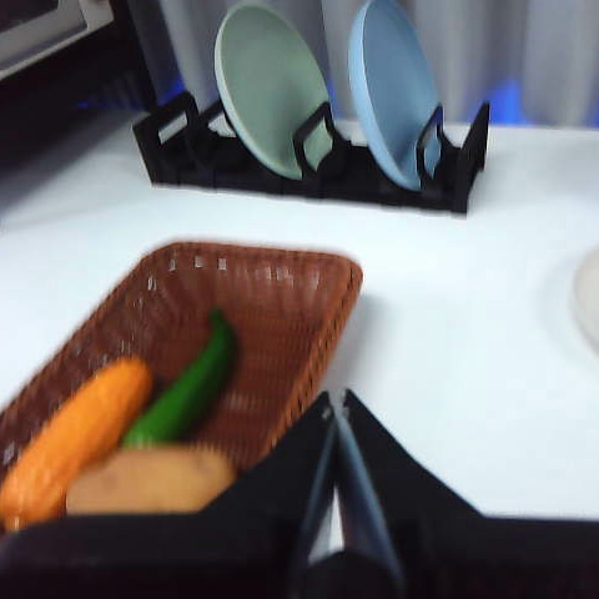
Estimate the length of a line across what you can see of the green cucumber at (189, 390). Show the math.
Real span ≈ 3.2 cm
Endpoints: (175, 380), (211, 406)
Span in pixels = √((211 - 175)² + (406 - 380)²) = 44 px
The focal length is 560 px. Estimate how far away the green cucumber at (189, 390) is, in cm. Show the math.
Distance from the camera = focal length · real span / span in pixels = 560 · 3.2 / 44 = 40.7 cm
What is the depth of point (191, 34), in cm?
79.3
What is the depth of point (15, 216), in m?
0.69
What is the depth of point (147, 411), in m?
0.39
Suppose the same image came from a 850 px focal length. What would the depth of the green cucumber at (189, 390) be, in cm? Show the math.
Distance from the camera = focal length · real span / span in pixels = 850 · 3.2 / 44 = 61.8 cm
